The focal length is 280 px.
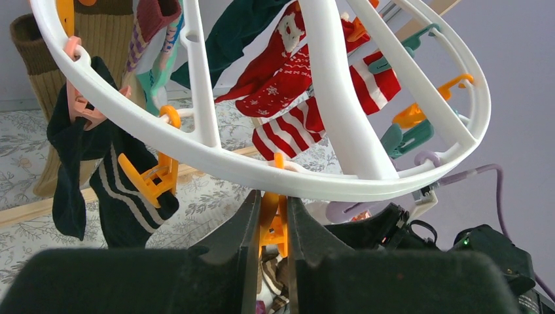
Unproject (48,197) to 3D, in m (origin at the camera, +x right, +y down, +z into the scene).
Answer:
(-0.362, 0.058, 0.437)

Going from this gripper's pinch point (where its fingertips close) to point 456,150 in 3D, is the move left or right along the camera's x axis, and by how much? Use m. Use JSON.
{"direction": "right", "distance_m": 0.108}

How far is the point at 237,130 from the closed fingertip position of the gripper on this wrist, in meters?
0.585

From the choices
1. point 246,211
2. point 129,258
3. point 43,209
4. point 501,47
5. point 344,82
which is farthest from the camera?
point 501,47

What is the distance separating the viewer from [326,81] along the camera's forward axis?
16.5cm

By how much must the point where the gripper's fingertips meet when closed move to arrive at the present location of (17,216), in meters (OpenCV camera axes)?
(-0.367, 0.062, 0.244)

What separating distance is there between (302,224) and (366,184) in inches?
1.87

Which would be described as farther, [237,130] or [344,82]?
[237,130]

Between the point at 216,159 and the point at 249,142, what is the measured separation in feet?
2.000

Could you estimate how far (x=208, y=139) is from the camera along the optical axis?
0.396ft

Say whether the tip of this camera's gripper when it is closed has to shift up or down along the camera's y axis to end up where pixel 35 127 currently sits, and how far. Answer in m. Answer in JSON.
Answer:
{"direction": "up", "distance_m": 0.075}

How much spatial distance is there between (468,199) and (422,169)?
2.314 ft

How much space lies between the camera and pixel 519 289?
0.962ft

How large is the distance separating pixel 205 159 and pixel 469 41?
74.6 cm

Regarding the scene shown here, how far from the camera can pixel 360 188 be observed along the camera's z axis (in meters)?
0.128

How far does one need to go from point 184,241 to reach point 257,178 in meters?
0.472

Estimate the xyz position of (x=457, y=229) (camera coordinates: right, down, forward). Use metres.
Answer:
(0.483, 0.187, 0.753)

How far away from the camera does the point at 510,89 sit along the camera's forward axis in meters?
0.603

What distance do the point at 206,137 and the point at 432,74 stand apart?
0.748 metres

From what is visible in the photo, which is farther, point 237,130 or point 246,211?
point 237,130

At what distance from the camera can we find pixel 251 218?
0.333ft

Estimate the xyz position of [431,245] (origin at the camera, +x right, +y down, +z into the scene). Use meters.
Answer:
(0.208, 0.117, 0.380)

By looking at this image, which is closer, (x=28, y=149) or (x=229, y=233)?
(x=229, y=233)

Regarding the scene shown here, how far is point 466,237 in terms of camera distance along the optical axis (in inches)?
12.16

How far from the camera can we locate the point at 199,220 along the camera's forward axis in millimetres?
567

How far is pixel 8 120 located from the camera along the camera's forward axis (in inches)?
18.04

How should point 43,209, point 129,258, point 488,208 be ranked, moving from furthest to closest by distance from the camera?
point 488,208 → point 43,209 → point 129,258
